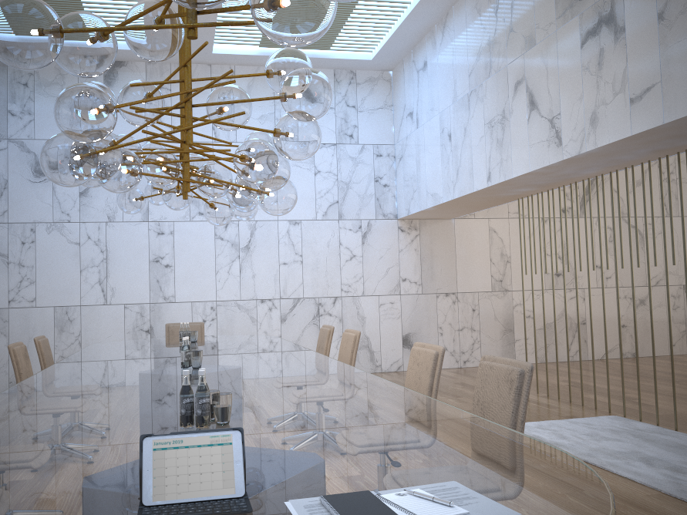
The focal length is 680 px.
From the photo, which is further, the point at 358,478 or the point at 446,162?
the point at 446,162

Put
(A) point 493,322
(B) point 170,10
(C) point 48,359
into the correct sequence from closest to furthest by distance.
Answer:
(B) point 170,10 → (C) point 48,359 → (A) point 493,322

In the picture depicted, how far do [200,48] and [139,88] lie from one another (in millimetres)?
767

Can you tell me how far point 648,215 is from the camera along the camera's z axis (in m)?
12.5

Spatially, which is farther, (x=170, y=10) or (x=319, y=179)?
(x=319, y=179)

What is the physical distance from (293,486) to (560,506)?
2.12 ft

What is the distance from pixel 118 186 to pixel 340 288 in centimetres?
719

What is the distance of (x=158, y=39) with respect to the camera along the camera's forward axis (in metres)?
3.12

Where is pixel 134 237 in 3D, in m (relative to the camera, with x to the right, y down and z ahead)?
(-3.18, -0.30, 10.34)

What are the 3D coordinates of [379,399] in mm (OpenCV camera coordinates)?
(163, 642, 3096)

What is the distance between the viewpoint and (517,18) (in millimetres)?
7284

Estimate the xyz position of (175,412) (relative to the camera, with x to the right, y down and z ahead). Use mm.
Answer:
(-721, 663, 2922)

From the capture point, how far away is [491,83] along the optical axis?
792 cm

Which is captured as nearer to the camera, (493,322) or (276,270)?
(276,270)

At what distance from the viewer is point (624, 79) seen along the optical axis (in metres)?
5.60

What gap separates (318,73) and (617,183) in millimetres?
4368

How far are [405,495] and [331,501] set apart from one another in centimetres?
19

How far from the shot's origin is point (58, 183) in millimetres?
3472

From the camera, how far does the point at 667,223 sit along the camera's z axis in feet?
41.2

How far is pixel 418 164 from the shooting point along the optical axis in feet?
33.9

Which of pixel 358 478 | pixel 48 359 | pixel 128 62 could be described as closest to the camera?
pixel 358 478

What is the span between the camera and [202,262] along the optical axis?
34.7ft

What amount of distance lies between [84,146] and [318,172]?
304 inches
